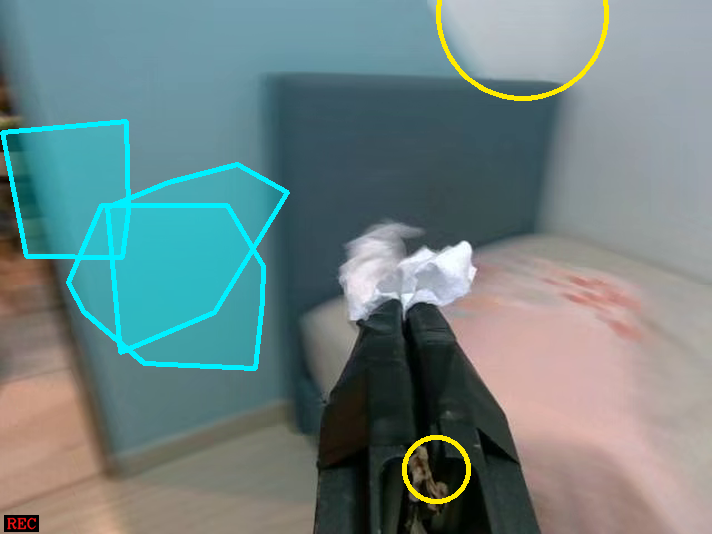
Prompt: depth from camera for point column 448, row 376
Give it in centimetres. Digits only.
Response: 7.2

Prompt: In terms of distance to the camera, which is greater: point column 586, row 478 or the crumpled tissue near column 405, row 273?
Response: point column 586, row 478

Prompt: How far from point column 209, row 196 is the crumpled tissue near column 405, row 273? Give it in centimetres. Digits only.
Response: 83.6

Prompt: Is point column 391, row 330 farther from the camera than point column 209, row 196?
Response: no

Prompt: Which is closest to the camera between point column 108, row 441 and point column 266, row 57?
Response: point column 266, row 57

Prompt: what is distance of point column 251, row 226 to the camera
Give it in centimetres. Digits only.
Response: 94.3

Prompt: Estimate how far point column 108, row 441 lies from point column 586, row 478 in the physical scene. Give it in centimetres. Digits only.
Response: 96.3

